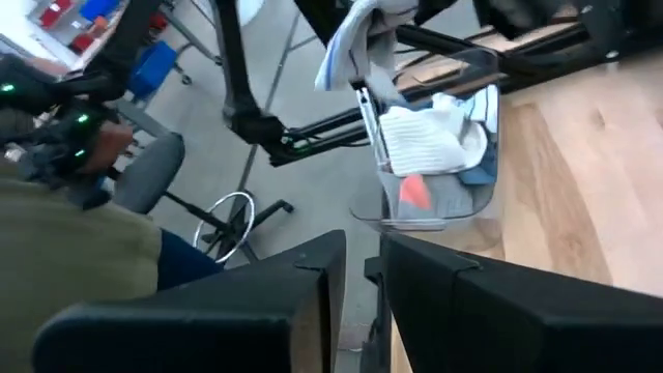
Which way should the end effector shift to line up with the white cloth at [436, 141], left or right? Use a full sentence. Relative to the end effector, the white cloth at [436, 141] falls on the right.
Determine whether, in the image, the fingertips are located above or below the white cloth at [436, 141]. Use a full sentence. In the image, the fingertips are below the white cloth at [436, 141].
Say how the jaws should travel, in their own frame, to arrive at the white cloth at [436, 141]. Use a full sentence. Move 11.6 centimeters to the right, 3.5 centimeters down and 30.8 centimeters forward.
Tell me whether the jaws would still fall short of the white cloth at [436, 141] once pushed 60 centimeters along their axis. Nope.
